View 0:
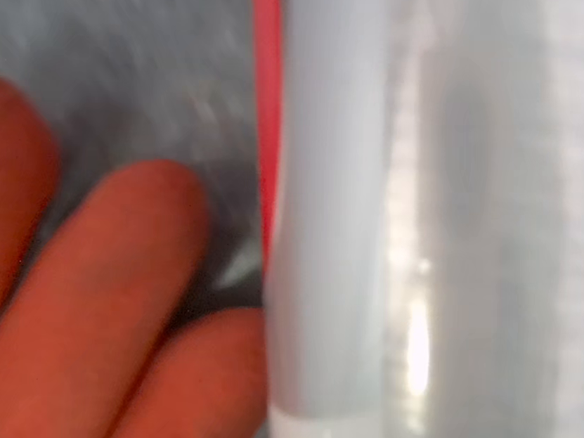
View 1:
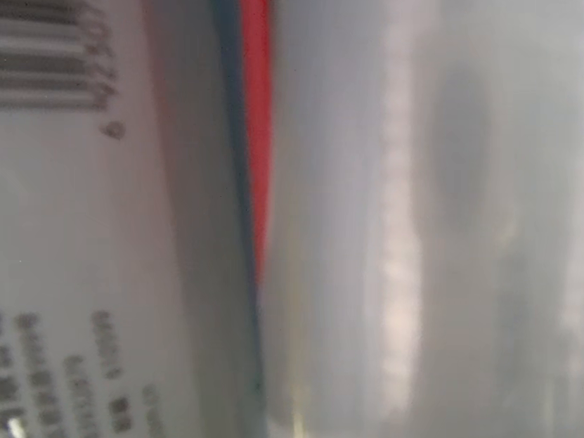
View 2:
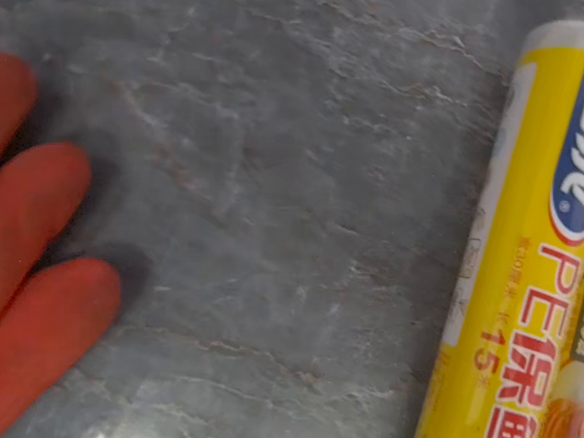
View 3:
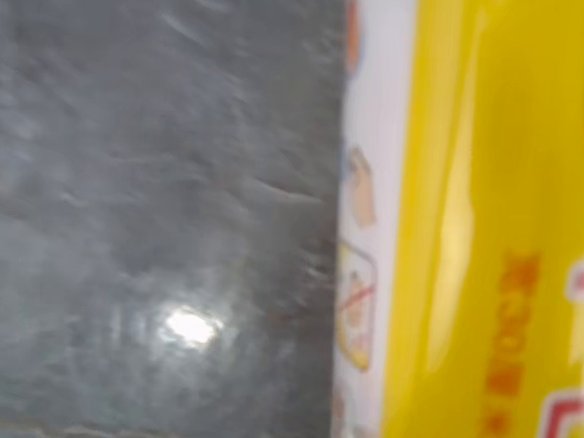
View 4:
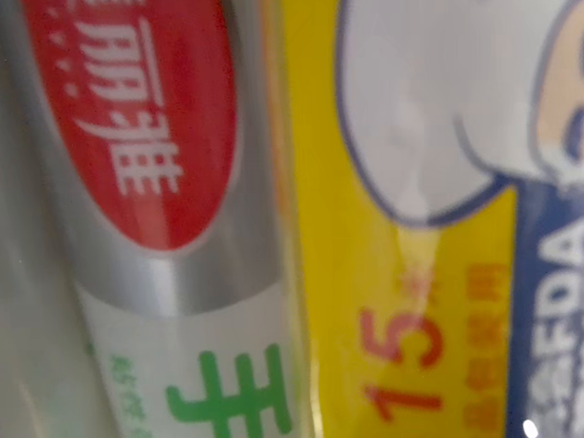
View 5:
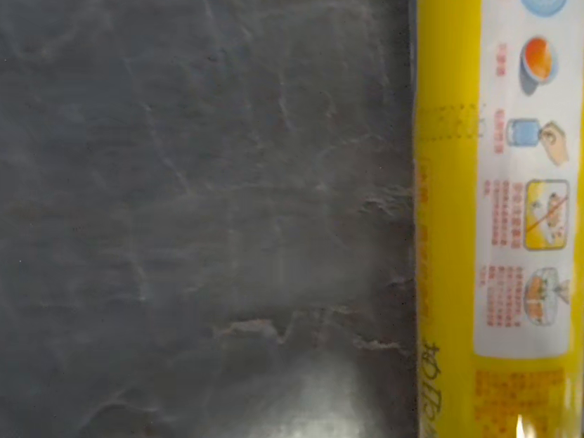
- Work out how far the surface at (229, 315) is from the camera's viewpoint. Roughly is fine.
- 11 cm
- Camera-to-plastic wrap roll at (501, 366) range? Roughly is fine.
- 8 cm
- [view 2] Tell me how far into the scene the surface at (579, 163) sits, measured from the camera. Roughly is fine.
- 13 cm
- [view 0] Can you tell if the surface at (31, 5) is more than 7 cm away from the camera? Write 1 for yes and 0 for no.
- 1
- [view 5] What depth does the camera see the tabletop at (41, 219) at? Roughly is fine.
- 10 cm
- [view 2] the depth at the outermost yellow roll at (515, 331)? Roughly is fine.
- 13 cm
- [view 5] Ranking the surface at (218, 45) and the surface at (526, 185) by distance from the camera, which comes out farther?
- the surface at (218, 45)
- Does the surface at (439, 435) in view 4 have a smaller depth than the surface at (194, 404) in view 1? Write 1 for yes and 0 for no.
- 1
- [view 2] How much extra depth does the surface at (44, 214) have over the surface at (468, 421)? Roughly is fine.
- 3 cm
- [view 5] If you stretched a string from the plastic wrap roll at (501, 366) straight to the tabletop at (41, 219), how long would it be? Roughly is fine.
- 9 cm
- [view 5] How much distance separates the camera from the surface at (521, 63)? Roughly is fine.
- 8 cm
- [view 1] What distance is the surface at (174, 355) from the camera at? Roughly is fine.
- 7 cm
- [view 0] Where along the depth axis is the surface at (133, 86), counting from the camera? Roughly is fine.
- 9 cm
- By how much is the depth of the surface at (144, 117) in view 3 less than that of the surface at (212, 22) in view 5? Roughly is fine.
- 2 cm
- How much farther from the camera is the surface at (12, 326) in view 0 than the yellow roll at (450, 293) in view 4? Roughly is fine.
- 4 cm
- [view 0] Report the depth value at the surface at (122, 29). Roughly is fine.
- 9 cm
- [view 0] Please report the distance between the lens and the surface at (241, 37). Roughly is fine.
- 9 cm
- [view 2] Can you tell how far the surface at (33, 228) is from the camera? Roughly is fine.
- 16 cm
